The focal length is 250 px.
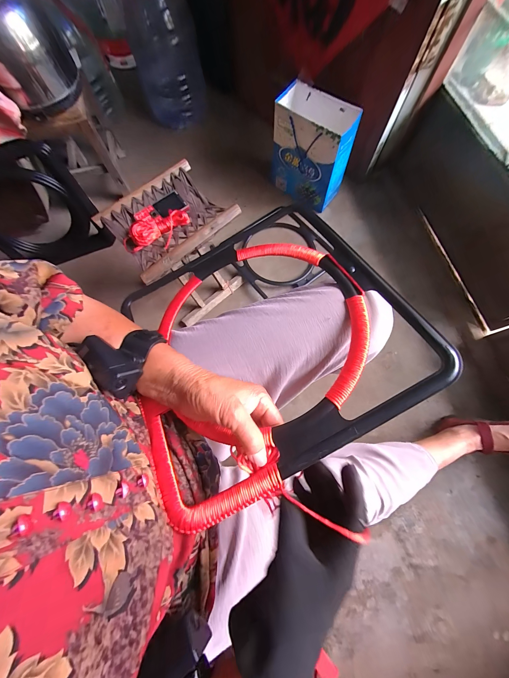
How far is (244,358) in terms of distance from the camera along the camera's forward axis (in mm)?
300

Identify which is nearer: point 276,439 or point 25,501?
point 25,501

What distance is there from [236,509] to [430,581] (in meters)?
0.74

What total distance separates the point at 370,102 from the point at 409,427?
98.7 cm

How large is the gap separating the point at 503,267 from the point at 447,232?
26.5 centimetres

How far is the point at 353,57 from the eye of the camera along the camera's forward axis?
2.269 ft

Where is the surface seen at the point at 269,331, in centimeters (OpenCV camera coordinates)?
(1.8, -0.9, 29.9)

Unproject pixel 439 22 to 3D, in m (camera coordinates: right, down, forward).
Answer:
(0.431, -0.739, 0.571)

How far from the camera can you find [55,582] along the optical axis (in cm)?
15.1

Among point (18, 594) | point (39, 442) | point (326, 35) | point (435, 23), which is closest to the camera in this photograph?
point (18, 594)

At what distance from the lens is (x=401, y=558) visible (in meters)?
0.64

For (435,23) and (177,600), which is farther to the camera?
(435,23)

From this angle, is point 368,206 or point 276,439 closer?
point 276,439

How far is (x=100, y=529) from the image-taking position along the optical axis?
0.19 m

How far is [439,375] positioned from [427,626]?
2.577 feet

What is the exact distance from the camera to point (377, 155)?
0.88 metres

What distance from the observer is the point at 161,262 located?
553 millimetres

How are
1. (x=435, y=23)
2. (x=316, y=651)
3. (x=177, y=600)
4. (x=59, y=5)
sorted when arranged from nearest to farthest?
(x=316, y=651) < (x=177, y=600) < (x=435, y=23) < (x=59, y=5)

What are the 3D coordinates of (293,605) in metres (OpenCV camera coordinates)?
(0.030, 0.207, 0.195)

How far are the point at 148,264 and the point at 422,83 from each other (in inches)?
35.74

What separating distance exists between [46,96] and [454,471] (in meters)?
1.52

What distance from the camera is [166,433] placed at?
0.937 feet

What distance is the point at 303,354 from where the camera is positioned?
0.29 meters
